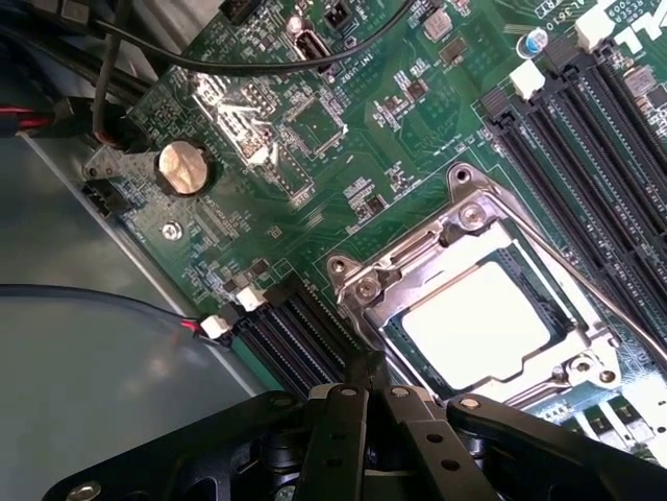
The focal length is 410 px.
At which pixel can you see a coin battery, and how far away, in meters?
[182,167], 0.156 meters

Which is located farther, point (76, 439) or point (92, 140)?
point (92, 140)

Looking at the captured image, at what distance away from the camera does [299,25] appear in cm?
12.8

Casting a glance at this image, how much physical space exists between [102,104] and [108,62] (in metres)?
0.01

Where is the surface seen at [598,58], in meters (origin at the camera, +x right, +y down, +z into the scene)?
(0.075, -0.055, 0.114)

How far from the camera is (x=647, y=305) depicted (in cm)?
14.3

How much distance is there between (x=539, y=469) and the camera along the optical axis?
86mm

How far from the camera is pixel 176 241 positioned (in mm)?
172

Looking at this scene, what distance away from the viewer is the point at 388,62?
0.14m

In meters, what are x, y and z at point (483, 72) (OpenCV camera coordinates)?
(0.049, -0.060, 0.134)

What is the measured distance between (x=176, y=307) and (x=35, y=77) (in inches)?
4.57

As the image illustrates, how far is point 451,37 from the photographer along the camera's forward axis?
0.433ft

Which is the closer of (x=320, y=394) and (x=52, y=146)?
(x=320, y=394)

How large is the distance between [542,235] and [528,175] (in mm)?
22

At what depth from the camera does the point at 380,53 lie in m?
0.14

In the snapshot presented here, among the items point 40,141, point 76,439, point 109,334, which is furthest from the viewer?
point 40,141

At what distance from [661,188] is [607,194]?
0.052ft

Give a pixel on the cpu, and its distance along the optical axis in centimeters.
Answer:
(484, 317), 15.0 centimeters

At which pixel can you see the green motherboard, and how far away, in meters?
(344, 115), 0.145 meters

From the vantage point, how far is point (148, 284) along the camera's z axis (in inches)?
6.69
